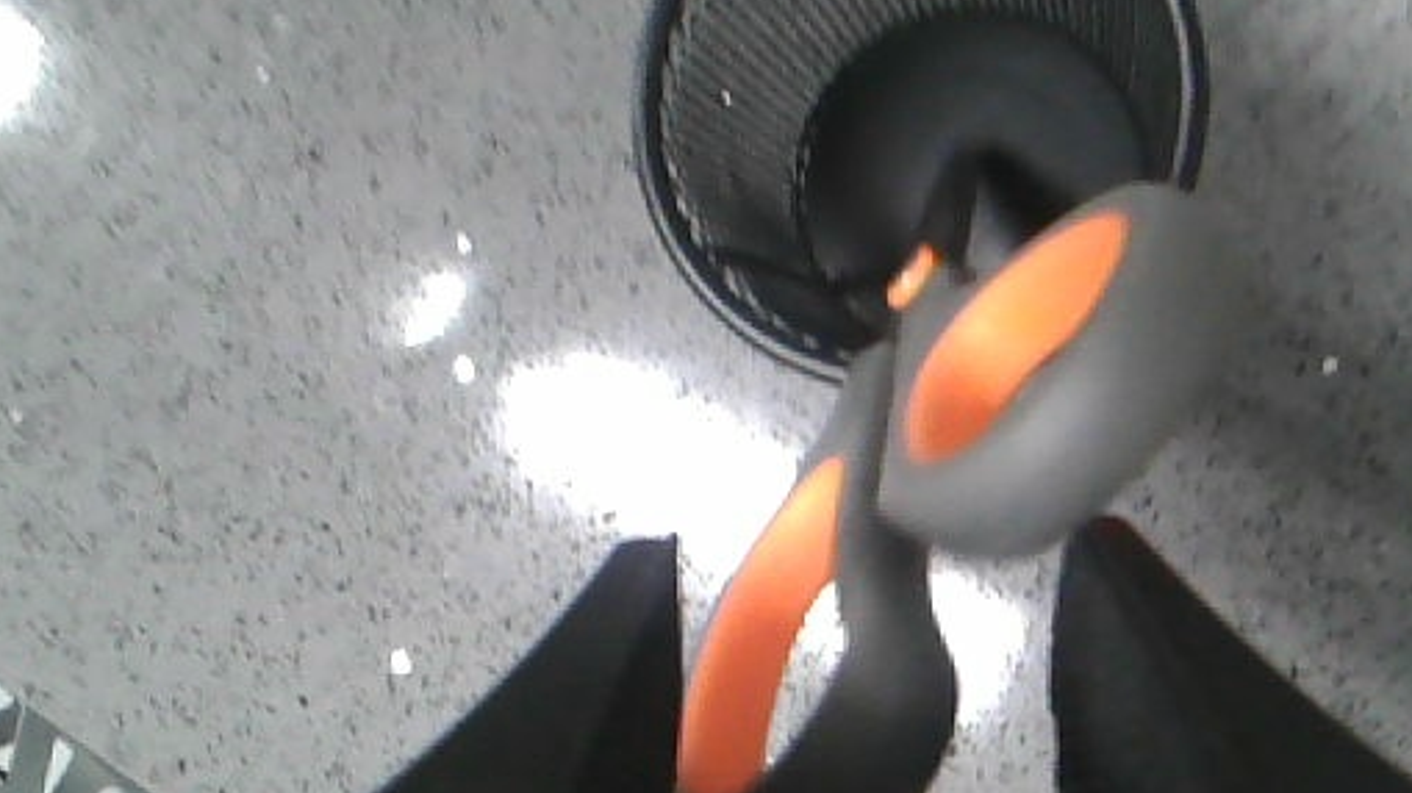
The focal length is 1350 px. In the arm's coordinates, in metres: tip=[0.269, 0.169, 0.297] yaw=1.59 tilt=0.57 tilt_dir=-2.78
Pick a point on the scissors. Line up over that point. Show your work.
Scissors: at (1041, 359)
Where the gripper would land: (883, 628)
Error right in the image: about 0.016 m
Error up in the image: about 0.021 m
Image right, in the arm's axes = (cos(yaw), sin(yaw)) = (cos(1.59), sin(1.59)) = (-0.019, 1.000)
Image up, in the arm's axes = (-sin(yaw), cos(yaw)) = (-1.000, -0.019)
Move = error right * image right + error up * image up = 0.016 * (-0.019, 1.000) + 0.021 * (-1.000, -0.019) = (-0.021, 0.016) m
New position = tip + move = (0.269, 0.169) + (-0.021, 0.016) = (0.248, 0.185) m
Distance to move = sqrt((-0.021)^2 + 0.016^2) = 0.026 m
Lined up to begin with (within 0.02 m)? 0.026 >= 0.02, so no
